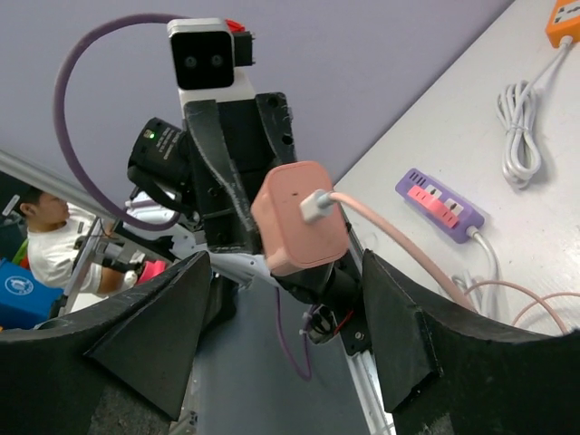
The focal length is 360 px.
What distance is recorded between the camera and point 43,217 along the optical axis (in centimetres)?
152.4

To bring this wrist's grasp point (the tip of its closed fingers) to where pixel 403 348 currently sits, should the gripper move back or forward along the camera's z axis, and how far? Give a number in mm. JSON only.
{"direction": "back", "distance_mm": 62}

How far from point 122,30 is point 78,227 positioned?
1.31 m

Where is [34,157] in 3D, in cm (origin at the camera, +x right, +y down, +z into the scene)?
(-48.9, -10.9, 65.7)

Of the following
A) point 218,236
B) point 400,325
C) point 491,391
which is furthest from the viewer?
point 218,236

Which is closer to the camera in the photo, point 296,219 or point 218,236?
point 296,219

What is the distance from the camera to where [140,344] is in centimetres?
8.5

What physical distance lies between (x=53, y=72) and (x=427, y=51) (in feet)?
2.22

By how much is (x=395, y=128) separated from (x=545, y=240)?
409mm

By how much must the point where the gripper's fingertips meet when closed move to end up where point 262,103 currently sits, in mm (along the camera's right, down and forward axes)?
(-18, -94, 91)

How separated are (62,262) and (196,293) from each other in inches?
64.19

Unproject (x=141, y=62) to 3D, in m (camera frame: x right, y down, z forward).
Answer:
(-0.263, -0.258, 0.598)

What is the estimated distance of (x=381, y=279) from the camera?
0.11 m

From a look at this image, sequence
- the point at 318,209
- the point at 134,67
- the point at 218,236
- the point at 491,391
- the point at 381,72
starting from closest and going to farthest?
the point at 491,391
the point at 318,209
the point at 218,236
the point at 134,67
the point at 381,72

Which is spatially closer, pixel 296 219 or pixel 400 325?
pixel 400 325

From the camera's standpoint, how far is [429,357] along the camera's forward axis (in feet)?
0.23

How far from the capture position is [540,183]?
0.45 metres

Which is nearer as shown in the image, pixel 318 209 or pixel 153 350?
pixel 153 350

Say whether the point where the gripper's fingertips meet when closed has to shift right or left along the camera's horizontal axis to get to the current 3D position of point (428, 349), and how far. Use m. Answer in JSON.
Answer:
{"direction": "right", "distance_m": 0.032}

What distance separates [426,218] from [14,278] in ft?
8.85

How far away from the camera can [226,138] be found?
24.6 centimetres

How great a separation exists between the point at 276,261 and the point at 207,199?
0.329ft

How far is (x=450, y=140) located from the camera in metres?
0.60

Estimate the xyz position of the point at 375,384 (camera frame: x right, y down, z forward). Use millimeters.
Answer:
(106, 229, 481)

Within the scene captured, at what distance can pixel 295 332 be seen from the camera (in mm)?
665

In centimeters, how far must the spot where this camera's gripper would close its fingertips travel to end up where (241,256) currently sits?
39.7

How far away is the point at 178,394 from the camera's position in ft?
0.36
